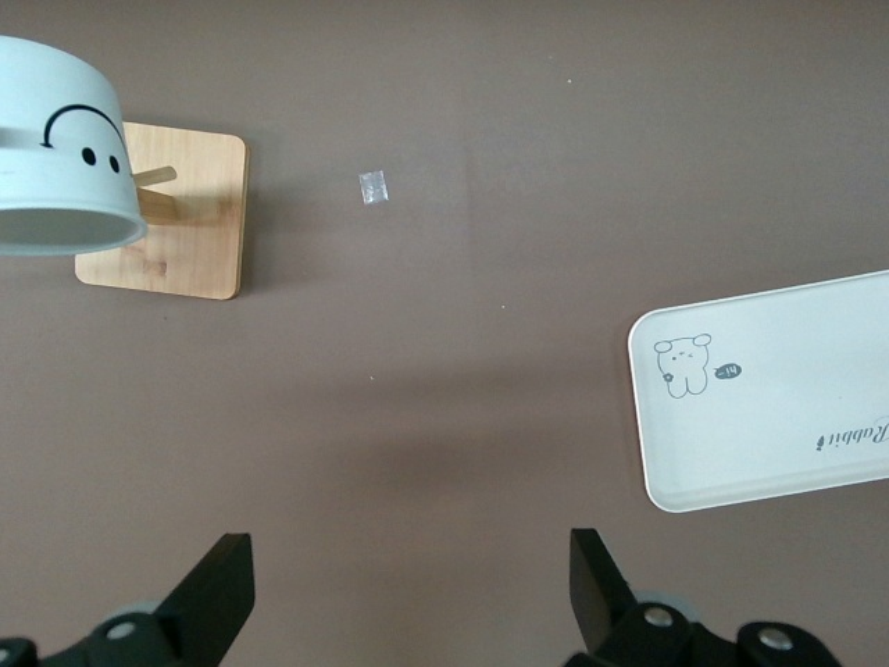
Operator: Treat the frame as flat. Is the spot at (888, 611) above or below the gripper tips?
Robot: The spot at (888, 611) appears below the gripper tips in the frame.
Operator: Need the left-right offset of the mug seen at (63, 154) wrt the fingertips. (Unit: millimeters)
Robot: Looks like 179 mm left.
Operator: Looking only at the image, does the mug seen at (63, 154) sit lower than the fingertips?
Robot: No.
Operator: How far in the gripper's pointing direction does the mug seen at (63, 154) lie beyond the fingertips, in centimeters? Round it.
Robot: 11 cm forward.
